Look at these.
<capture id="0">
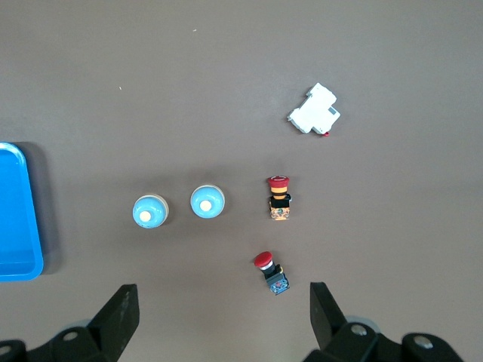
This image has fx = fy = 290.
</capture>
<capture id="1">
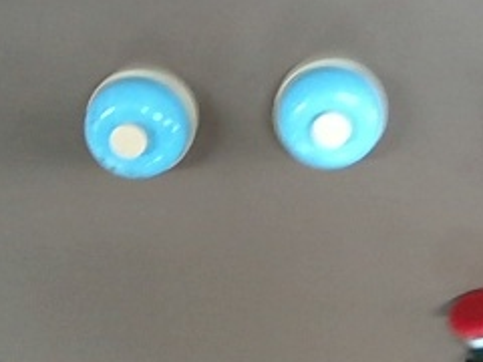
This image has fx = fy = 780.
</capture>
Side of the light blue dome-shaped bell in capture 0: left.
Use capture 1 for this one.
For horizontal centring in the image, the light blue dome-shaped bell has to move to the left.
